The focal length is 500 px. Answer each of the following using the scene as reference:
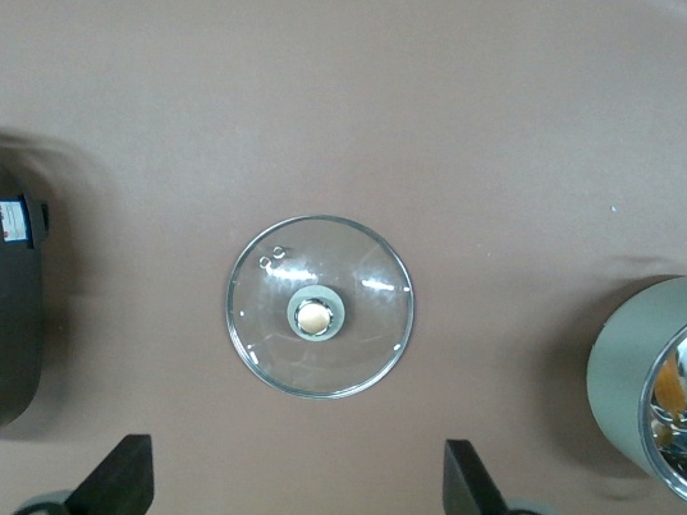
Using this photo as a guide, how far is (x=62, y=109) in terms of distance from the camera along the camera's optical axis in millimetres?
621

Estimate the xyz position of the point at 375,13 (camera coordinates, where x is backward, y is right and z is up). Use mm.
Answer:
(-606, 38, 292)

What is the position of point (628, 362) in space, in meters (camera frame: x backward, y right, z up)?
(-0.533, 0.306, -0.113)

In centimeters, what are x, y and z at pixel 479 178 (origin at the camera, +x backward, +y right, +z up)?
(-62.0, 16.7, 9.7)

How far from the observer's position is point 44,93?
24.39 inches

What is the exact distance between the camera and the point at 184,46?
61.2 cm

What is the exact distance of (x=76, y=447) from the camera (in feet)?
2.168

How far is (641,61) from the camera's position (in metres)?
0.606

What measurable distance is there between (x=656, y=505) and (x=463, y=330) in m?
0.352

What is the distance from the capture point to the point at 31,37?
0.614 m

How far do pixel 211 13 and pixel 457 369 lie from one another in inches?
21.28

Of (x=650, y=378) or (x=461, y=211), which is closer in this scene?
(x=650, y=378)

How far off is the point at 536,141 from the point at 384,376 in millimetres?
349

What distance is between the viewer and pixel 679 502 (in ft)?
2.128

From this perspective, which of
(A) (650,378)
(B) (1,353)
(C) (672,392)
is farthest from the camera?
(C) (672,392)

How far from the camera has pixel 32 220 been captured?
57.8 centimetres

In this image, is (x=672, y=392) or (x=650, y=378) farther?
(x=672, y=392)

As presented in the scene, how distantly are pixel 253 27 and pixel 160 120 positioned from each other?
16.2 centimetres

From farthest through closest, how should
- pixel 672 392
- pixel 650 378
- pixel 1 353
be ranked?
pixel 672 392
pixel 1 353
pixel 650 378

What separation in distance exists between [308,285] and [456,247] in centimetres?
19.2

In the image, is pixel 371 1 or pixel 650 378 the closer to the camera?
pixel 650 378

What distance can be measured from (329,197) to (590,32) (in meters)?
0.366

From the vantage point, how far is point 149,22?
61.0 centimetres
